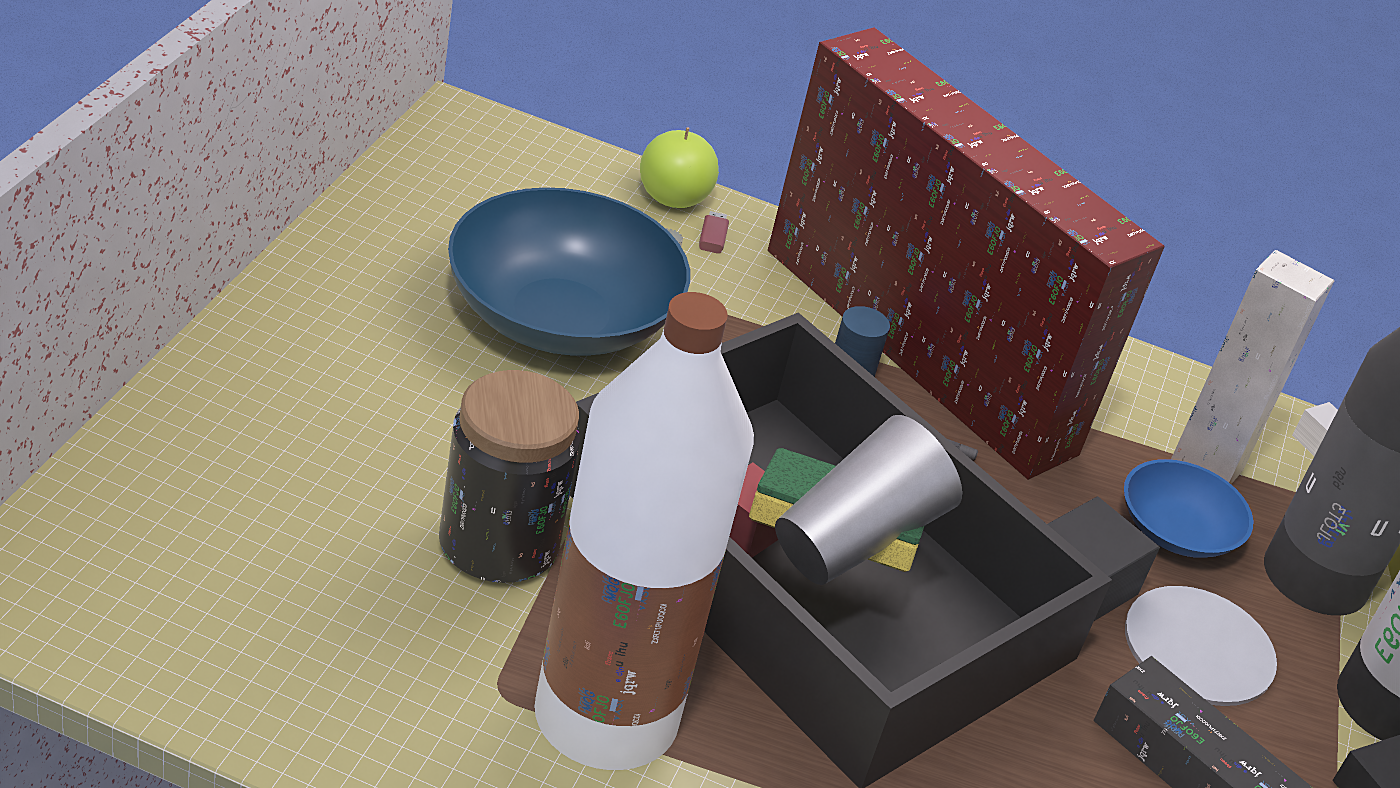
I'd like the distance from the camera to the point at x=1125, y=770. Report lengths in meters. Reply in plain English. Estimated at 1.24 m.
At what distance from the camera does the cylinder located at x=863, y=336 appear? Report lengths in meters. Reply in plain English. Depth: 1.45 m.
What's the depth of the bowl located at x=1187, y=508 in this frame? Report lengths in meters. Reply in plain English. About 1.44 m.
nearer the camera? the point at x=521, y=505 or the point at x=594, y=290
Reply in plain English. Closer: the point at x=521, y=505
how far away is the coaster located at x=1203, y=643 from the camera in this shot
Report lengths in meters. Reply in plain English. 1.33 m.
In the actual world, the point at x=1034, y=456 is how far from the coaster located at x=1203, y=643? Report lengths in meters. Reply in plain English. That's roughly 0.18 m.
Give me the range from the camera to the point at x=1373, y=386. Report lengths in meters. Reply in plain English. About 1.28 m.
